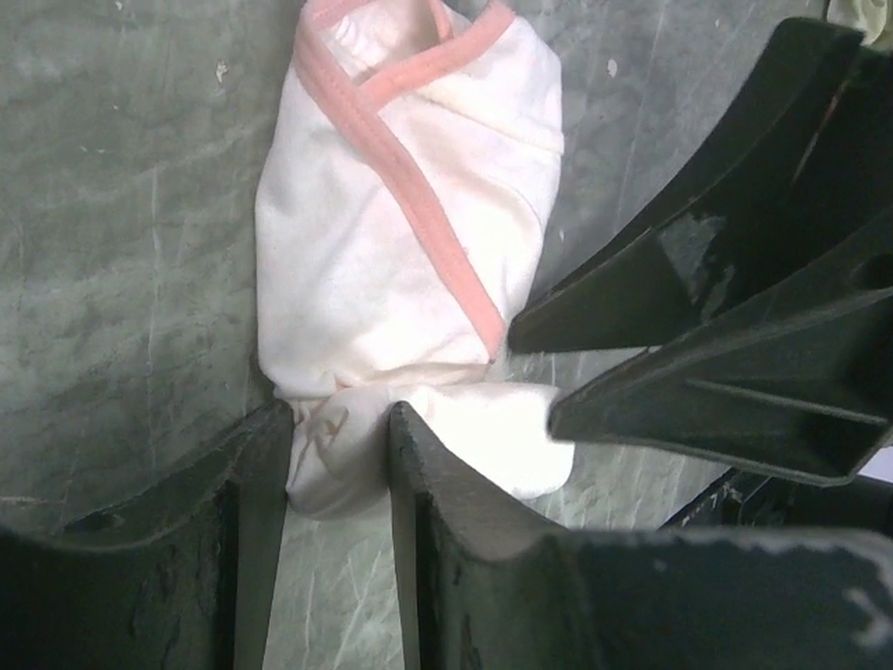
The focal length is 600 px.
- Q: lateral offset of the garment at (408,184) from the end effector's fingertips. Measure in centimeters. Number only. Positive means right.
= 1.8
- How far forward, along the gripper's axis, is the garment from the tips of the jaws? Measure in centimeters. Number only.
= 4.4
